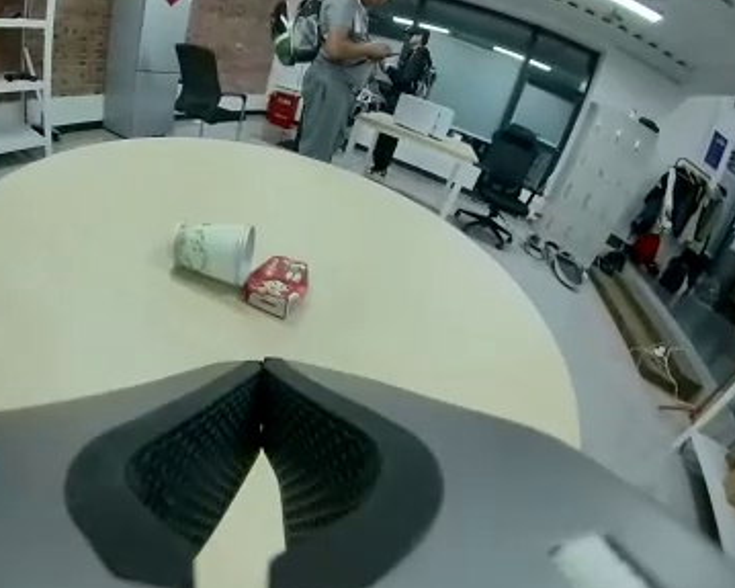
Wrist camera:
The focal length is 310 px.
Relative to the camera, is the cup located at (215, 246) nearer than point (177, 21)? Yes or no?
Yes.
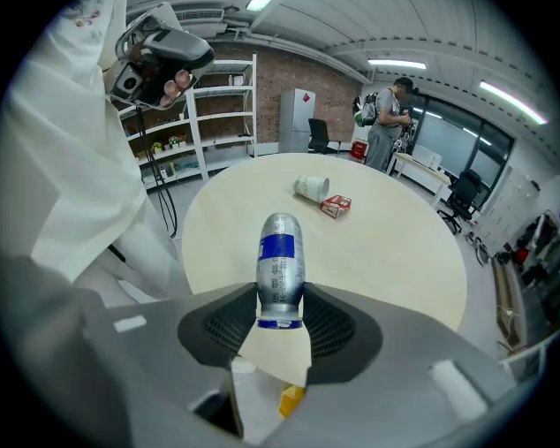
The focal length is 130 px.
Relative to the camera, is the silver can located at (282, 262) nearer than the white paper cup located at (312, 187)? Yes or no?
Yes.
